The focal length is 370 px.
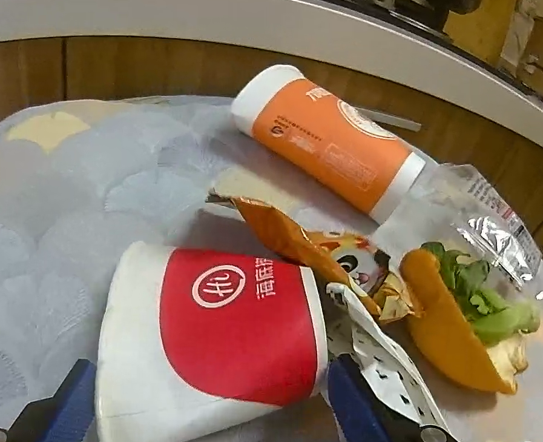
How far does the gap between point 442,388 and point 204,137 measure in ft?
0.70

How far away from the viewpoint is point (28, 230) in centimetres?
15.8

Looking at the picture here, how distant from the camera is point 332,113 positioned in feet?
0.73

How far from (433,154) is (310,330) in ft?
1.31

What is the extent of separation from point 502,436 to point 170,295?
0.636ft

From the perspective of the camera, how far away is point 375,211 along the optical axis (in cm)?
22.3

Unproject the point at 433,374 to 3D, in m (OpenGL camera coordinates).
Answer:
(0.087, -0.076, -0.170)

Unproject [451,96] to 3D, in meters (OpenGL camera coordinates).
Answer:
(0.209, 0.145, -0.376)

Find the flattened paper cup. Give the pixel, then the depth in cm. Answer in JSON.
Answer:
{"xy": [216, 344], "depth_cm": 11.9}

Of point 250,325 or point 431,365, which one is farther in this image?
point 431,365

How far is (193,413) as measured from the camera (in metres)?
0.11

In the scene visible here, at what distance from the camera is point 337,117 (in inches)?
8.72

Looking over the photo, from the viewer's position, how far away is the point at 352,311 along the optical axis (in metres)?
0.13

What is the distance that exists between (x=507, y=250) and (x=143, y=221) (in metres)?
0.21

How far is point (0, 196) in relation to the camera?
164 millimetres

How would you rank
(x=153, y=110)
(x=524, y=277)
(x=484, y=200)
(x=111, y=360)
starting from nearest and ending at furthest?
(x=111, y=360) → (x=524, y=277) → (x=484, y=200) → (x=153, y=110)

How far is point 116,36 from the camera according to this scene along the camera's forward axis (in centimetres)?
26.4

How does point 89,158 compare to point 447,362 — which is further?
point 89,158
